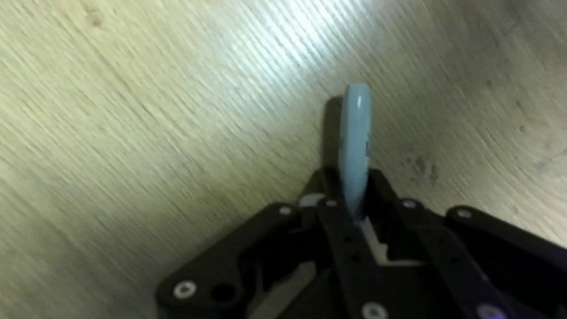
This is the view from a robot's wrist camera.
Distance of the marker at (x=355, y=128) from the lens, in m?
I'd say 0.15 metres.
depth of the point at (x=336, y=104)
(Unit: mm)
I'd say 174 millimetres.
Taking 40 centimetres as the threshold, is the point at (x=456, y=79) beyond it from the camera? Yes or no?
No.
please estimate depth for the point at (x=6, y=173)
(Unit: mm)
150 millimetres or so.
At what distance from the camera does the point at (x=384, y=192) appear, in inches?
6 inches from the camera.
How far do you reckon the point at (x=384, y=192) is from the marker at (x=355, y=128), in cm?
Around 3 centimetres, point to point.
